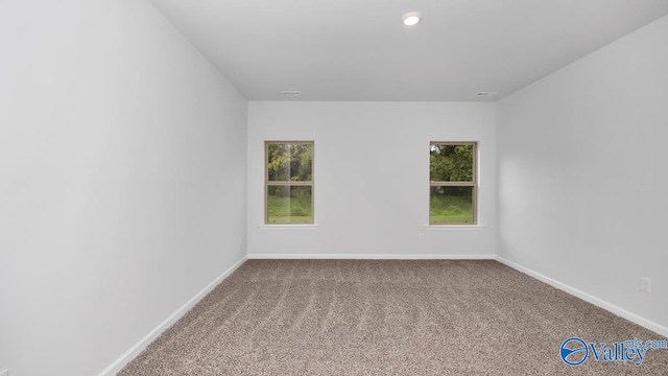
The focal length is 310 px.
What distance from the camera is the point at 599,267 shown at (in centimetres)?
307

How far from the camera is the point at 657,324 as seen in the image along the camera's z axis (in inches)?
98.2

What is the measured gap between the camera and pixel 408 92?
450cm

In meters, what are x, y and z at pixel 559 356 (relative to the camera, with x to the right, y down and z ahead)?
(1.56, 1.17, 2.14)

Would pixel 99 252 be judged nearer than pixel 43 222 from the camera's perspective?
No

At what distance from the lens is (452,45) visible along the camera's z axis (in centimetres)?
297

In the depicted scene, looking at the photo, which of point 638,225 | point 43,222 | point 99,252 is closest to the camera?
point 43,222

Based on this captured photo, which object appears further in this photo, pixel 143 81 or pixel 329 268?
pixel 329 268

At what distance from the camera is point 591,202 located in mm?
3174

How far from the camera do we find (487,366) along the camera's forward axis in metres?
2.02

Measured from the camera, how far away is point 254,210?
5020mm

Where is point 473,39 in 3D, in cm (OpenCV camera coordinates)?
(128, -137, 284)

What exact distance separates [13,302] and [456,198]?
5.18m

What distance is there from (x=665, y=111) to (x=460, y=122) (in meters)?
2.68

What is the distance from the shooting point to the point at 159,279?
7.92 feet

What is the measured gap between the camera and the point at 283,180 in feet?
16.9

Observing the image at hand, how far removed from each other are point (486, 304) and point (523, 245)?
1.71 metres

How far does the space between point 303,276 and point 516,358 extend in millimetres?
2525

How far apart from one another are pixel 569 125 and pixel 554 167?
20.2 inches

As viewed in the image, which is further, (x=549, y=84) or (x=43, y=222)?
(x=549, y=84)

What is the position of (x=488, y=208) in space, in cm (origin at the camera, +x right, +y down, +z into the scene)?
(253, 33, 505)

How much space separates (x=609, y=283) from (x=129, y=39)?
4.51 metres

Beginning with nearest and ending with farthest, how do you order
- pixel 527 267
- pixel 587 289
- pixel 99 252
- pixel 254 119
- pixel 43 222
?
1. pixel 43 222
2. pixel 99 252
3. pixel 587 289
4. pixel 527 267
5. pixel 254 119
